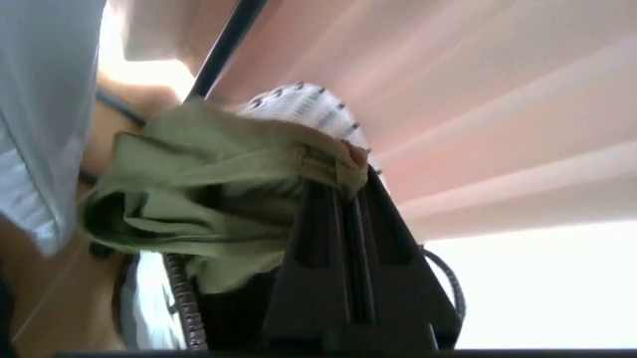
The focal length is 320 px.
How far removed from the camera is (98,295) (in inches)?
24.01

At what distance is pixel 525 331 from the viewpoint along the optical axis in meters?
0.693

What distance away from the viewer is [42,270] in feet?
1.873

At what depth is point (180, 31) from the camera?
0.737 metres

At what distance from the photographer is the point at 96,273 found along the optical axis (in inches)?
24.17

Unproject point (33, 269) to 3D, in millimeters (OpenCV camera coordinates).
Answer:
(-506, 163, 565)

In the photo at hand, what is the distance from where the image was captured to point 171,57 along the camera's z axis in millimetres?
779

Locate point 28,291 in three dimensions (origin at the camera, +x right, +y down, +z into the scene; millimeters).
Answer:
(-506, 199, 555)

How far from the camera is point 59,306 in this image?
1.880ft

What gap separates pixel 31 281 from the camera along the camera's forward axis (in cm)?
56.0

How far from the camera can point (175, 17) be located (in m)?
0.693
